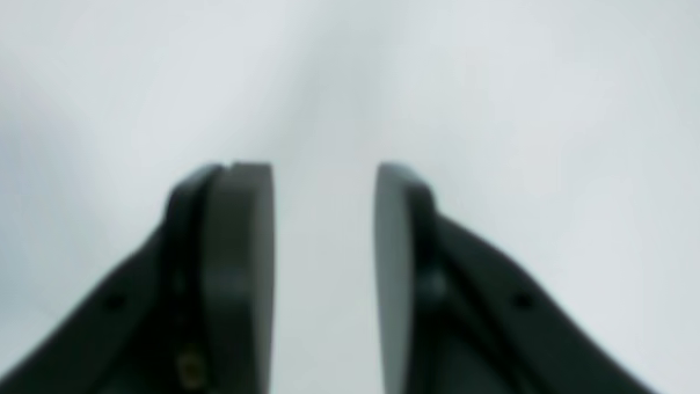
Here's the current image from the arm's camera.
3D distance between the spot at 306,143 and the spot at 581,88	0.16 m
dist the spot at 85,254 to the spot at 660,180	0.29 m
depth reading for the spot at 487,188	0.31 m
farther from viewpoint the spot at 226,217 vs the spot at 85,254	The spot at 85,254
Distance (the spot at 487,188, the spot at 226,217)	0.24 m
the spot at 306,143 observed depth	0.29 m
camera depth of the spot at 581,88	0.35 m
